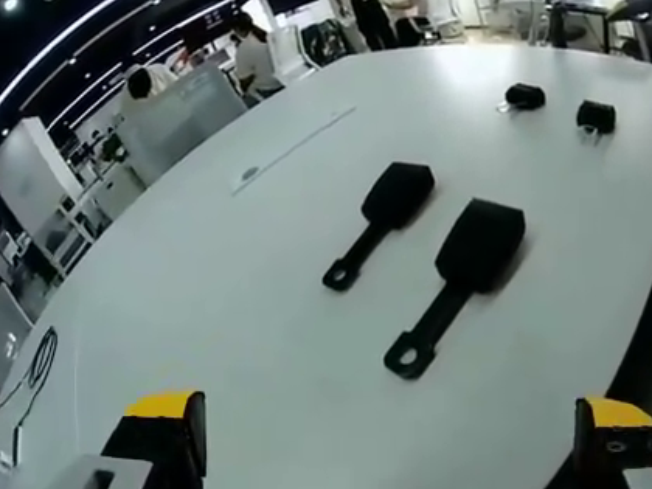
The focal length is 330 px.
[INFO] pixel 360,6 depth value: 2454 millimeters
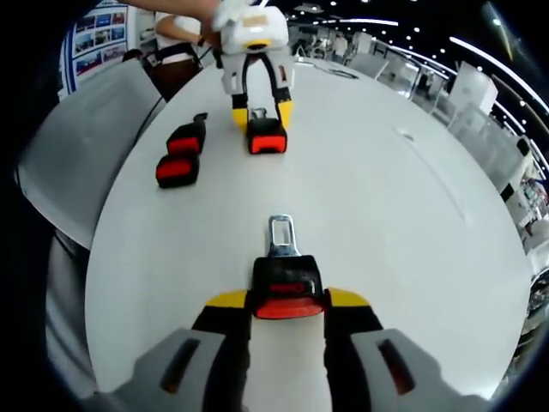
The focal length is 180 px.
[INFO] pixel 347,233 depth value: 174 millimeters
